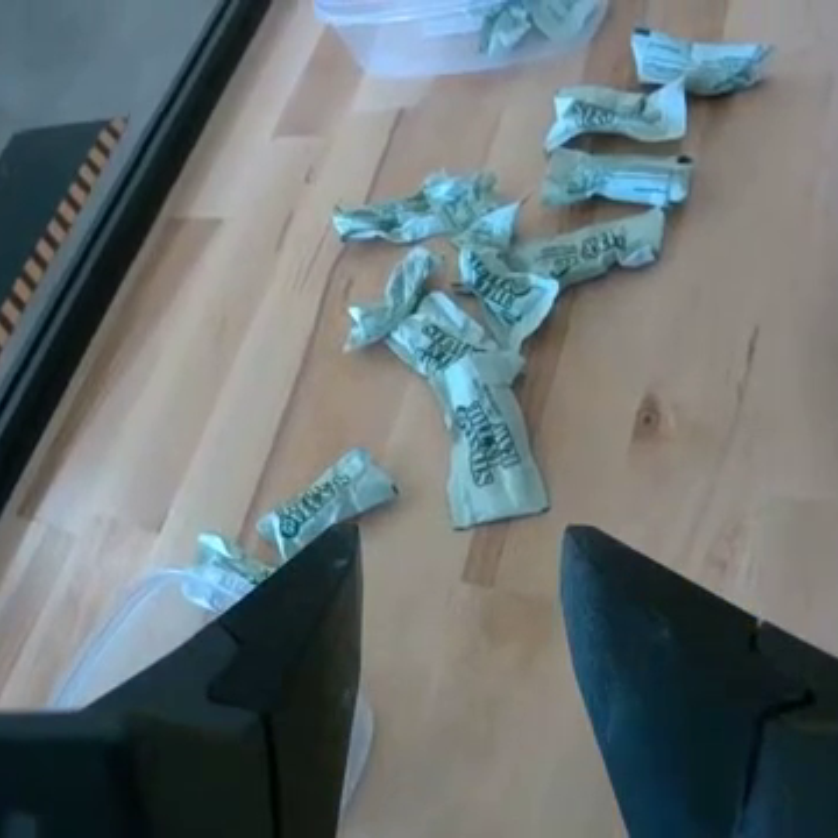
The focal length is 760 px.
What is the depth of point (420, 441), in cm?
28.0
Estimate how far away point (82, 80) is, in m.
2.334
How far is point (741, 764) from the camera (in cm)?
6.2
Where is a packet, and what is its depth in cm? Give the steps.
Pixel: (354, 487)
Edges: (276, 546), (378, 469)
Size in the image = sqrt((378 - 276)**2 + (546 - 469)**2) = 128 px
Physical size ~ 4.6 cm
Depth = focal length * physical size / size in the image = 760 * 4.6 / 128 = 27.3 cm
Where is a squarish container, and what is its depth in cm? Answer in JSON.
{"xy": [413, 38], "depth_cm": 35.6}
